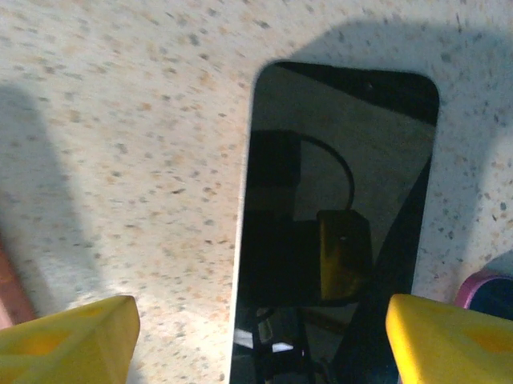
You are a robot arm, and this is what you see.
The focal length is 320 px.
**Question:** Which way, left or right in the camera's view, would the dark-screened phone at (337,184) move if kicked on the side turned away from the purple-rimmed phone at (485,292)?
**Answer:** right

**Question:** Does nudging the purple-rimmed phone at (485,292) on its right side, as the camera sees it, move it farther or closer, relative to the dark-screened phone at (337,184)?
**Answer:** closer

